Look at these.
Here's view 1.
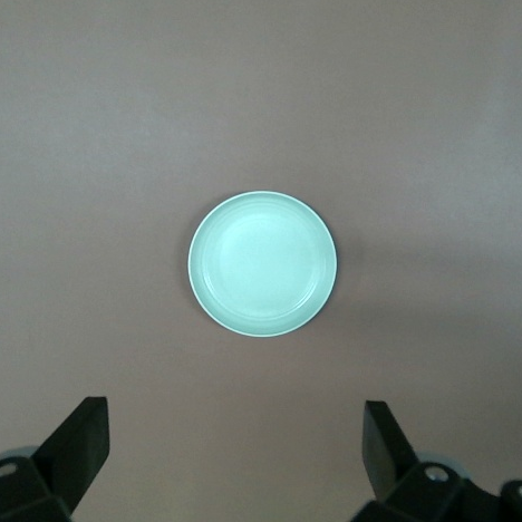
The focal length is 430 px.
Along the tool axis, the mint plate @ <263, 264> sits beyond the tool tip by 44.4 centimetres.
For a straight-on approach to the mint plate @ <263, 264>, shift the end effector 0.9 centimetres right and 1.5 centimetres up.
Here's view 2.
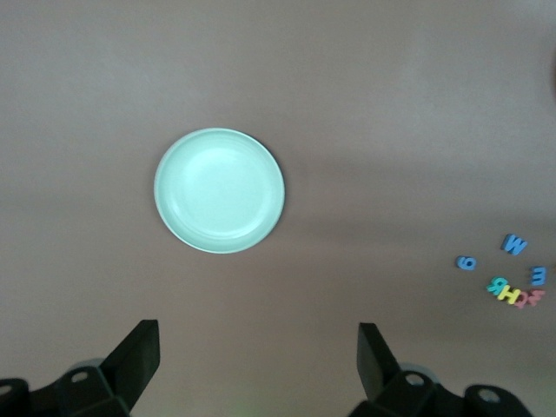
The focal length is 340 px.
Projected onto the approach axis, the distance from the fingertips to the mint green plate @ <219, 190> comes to 39.3 centimetres.
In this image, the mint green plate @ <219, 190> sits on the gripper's left.
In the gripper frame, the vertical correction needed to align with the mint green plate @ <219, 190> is 6.3 centimetres up.
